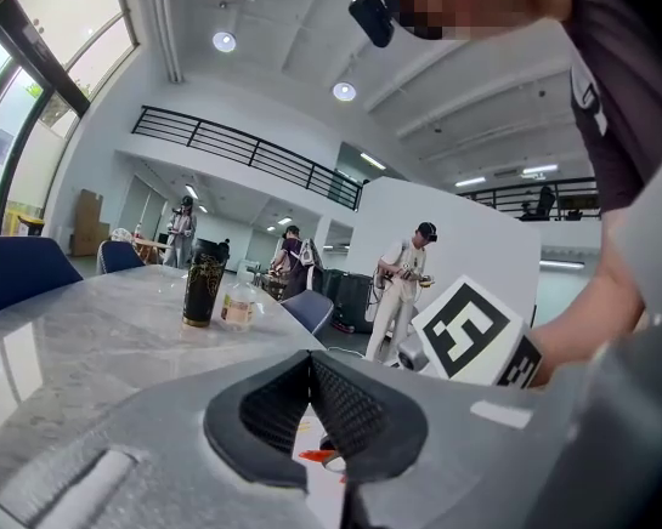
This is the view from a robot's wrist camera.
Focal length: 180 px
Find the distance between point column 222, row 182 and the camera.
137.5 inches or so.
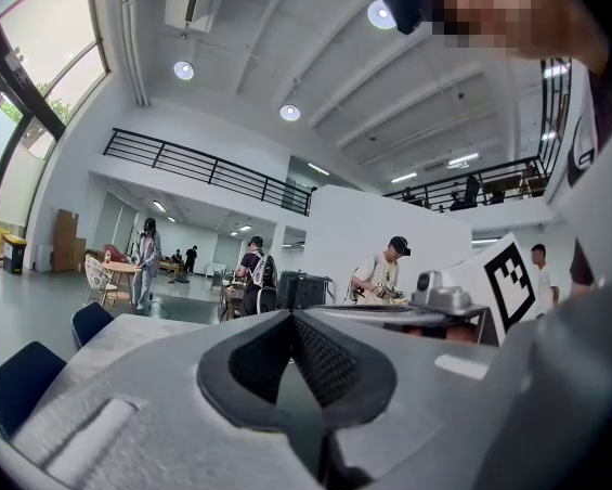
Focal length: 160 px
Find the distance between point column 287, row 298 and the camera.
137.5 inches or so.
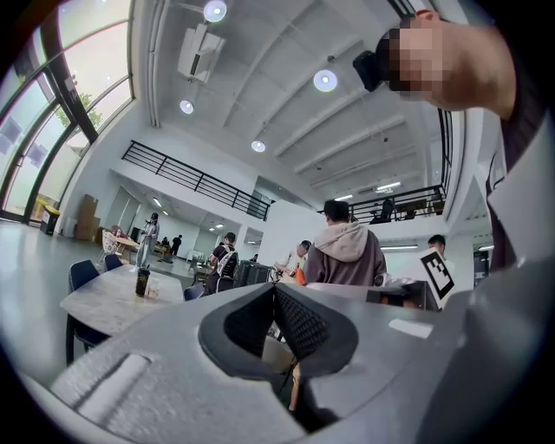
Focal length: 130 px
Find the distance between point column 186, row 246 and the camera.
238.9 inches or so.
